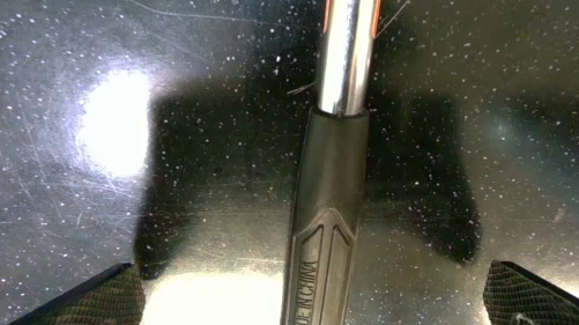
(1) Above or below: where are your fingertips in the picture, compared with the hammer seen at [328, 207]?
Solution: below
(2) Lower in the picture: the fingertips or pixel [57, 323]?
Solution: pixel [57, 323]
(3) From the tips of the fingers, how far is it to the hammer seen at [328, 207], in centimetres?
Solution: 2.4 centimetres
